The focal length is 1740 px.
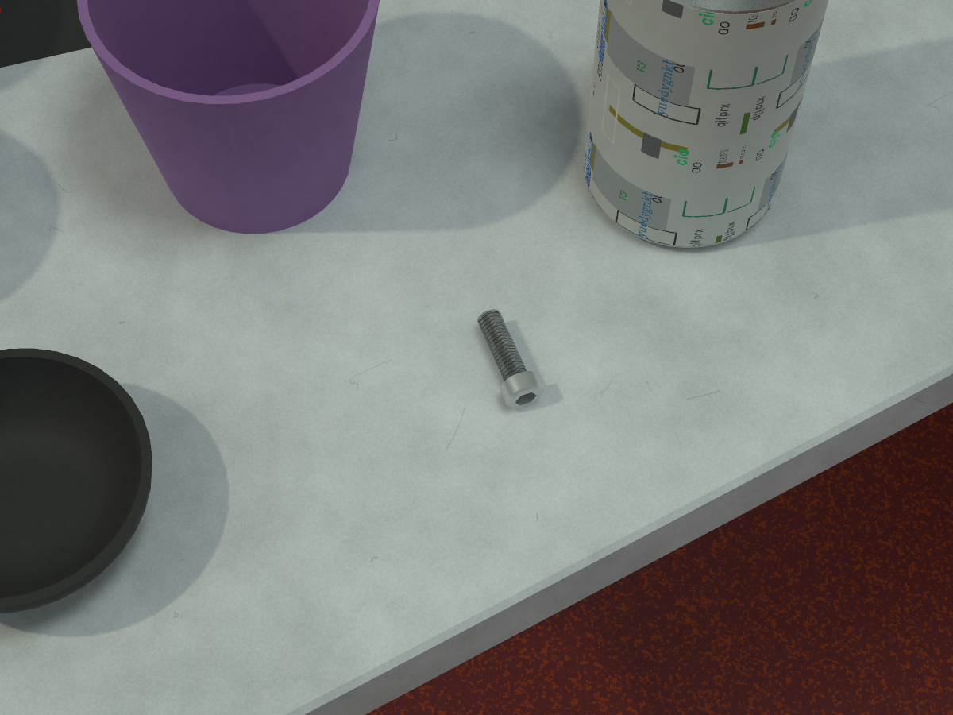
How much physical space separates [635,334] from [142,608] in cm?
17.6

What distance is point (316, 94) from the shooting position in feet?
1.673

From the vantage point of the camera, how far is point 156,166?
591 mm

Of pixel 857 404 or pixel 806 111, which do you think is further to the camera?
pixel 806 111

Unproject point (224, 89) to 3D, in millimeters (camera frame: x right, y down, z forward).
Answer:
(-87, -92, 602)

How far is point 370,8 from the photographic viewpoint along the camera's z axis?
20.30 inches

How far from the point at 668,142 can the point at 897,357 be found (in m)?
0.104

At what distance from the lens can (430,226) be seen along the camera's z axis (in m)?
0.579

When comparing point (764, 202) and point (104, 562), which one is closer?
point (104, 562)

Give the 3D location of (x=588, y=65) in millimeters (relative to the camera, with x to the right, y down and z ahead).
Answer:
(39, -103, 615)

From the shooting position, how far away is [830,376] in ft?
1.808

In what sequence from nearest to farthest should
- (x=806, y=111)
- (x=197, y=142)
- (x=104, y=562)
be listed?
(x=104, y=562)
(x=197, y=142)
(x=806, y=111)

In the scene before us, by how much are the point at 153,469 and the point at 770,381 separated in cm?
19.4

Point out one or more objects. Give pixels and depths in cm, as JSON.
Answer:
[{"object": "bolt", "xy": [509, 362], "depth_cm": 54.2}]

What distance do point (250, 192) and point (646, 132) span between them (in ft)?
0.412

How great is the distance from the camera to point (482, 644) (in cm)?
52.7

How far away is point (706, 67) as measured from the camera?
0.493 m

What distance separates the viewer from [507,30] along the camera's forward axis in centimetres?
62.2
